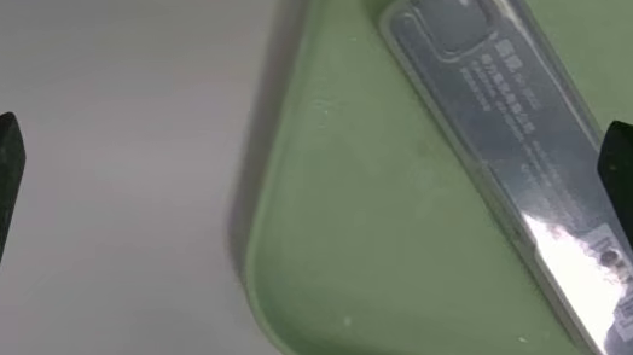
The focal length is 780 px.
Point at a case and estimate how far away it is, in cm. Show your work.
Position in the image: (517, 146)
Opposite edges: (476, 188), (592, 118)
Size in pixels = √((592 − 476)² + (188 − 118)²) = 135 px
True size ≈ 3.7 cm
Distance = focal length × true size / size in pixels = 780 × 3.7 / 135 = 21.4 cm
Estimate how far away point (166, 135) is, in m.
0.233
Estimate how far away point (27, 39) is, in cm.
22.9
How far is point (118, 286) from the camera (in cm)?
24.2
